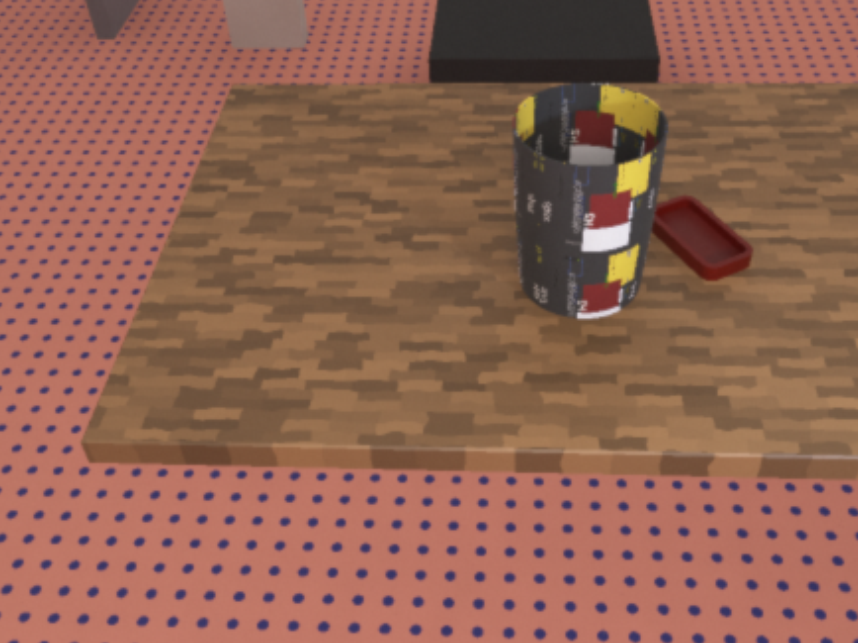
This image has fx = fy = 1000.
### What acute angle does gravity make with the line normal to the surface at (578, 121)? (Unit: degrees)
88

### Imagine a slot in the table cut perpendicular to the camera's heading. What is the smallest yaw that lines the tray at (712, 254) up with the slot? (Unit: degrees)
64

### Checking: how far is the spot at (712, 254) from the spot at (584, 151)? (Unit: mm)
162

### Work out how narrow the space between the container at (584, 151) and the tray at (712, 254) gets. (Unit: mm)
40

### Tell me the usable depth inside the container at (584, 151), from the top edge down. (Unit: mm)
168

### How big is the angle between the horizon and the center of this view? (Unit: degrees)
44

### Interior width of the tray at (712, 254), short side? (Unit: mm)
45

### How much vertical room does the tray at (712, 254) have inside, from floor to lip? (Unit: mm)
11

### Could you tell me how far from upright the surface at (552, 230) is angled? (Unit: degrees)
2

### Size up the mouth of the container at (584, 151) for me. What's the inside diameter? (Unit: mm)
125

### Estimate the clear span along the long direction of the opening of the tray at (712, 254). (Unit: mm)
95

